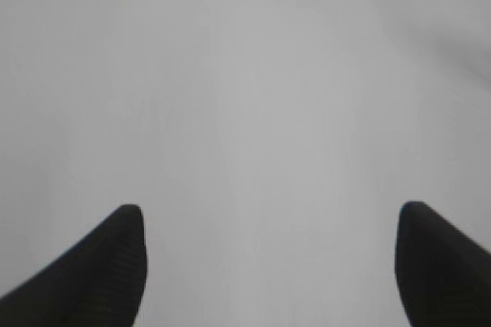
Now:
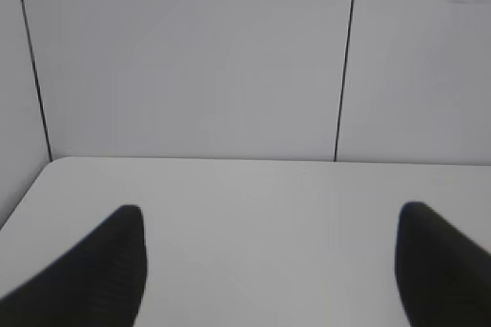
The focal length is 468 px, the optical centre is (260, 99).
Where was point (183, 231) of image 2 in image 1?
out of view
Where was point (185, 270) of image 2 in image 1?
[167, 22]
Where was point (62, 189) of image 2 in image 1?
out of view
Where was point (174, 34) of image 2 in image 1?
out of view
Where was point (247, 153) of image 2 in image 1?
out of view
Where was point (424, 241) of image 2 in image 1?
on the gripper
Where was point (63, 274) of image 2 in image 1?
on the gripper
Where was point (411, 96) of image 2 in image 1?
out of view
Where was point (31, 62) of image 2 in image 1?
out of view
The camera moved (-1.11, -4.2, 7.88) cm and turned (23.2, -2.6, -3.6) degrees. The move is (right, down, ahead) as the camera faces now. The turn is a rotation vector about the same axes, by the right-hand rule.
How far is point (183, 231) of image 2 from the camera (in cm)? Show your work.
Same point in image 1: out of view, so can't triangulate
Depth ≈ 53.6 cm
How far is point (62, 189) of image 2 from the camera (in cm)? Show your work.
Same point in image 1: out of view, so can't triangulate
Depth ≈ 60.8 cm
